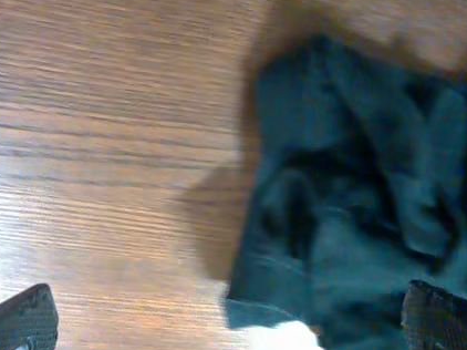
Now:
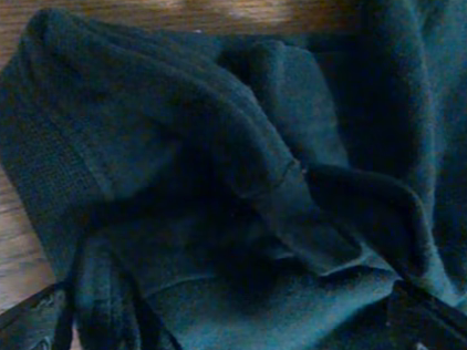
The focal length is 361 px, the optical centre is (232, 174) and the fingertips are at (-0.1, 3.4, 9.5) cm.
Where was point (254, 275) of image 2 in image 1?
[368, 227]
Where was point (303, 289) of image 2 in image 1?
[394, 251]
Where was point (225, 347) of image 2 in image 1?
[337, 262]
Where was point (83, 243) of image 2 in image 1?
[282, 169]
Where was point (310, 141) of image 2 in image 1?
[441, 160]
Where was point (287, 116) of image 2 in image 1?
[431, 137]
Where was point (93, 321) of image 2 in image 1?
[267, 218]
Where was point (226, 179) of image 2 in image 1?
[379, 163]
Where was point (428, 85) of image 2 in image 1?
out of view
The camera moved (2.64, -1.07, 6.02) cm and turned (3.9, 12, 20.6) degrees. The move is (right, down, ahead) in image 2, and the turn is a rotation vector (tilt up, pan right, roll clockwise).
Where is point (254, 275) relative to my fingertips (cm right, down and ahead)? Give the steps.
Match in image 1: (368, 227)
Lens distortion: small
Corrected for the turn = (368, 227) rotated by (-3.9, -12, -20.6) degrees = (302, 212)
Disparity in y = 212 - 275 = -63 px
Pixels from centre = 212 - 174 = 38 px
Depth = (focal length × move down - pixels from centre × move ahead) / disparity = (361 × (-1.07) - 38 × 6.02) / (-63) = (-386.27 - 228.76) / (-63) = -615.03 / (-63) = 9.8 cm
Right of the camera = (x - centre x) × depth / focal length = (254 - 232) × 9.8 / 361 = 0.6 cm
Down from the camera = (y - centre y) × depth / focal length = (275 - 174) × 9.8 / 361 = 2.7 cm
From the fingertips = (right, down, depth) - fingertips = (0.6, 2.7, 9.8) - (-0.1, 3.4, 9.5) = (0.7, -0.7, 0.3) cm
Between the fingers? yes
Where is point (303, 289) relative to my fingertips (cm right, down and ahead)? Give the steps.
Match in image 1: (394, 251)
Lens distortion: small
Corrected for the turn = (394, 251) rotated by (-3.9, -12, -20.6) degrees = (332, 224)
Disparity in y = 224 - 289 = -65 px
Pixels from centre = 224 - 174 = 50 px
Depth = (focal length × move down - pixels from centre × move ahead) / disparity = (361 × (-1.07) - 50 × 6.02) / (-65) = (-386.27 - 301) / (-65) = -687.27 / (-65) = 10.6 cm
Right of the camera = (x - centre x) × depth / focal length = (303 - 232) × 10.6 / 361 = 2.1 cm
Down from the camera = (y - centre y) × depth / focal length = (289 - 174) × 10.6 / 361 = 3.4 cm
From the fingertips = (right, down, depth) - fingertips = (2.1, 3.4, 10.6) - (-0.1, 3.4, 9.5) = (2.2, 0.0, 1.1) cm
Between the fingers? maybe
